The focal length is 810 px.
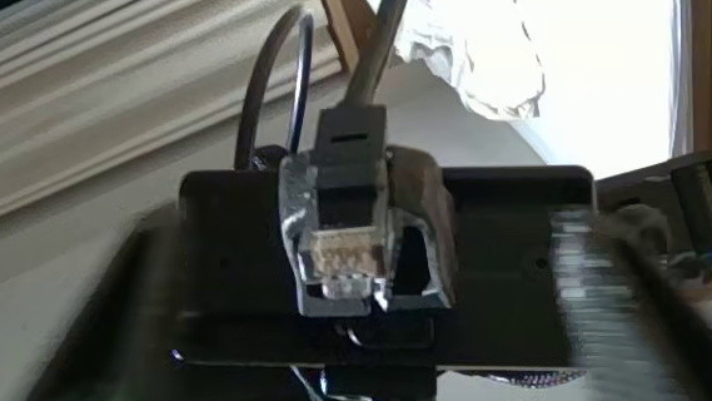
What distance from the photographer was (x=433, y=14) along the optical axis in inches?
92.41

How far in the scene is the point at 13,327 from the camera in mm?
2624

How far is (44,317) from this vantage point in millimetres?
2624

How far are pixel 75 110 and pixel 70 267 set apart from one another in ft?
1.881

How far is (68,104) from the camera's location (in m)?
2.511

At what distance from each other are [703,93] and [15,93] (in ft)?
6.268

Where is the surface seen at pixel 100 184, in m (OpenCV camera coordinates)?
(-0.874, -0.052, 2.738)

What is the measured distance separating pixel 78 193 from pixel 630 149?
1796 millimetres

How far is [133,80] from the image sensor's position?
2.524 m

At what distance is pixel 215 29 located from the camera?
2.485m

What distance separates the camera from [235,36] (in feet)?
8.269

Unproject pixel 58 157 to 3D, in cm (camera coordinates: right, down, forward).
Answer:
(-97.0, -13.9, 260.3)

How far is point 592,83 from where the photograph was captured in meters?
1.861

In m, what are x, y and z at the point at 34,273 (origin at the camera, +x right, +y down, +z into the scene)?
(-1.137, 0.258, 2.791)

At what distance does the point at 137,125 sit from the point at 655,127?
63.51 inches

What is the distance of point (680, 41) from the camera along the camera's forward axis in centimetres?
145.1
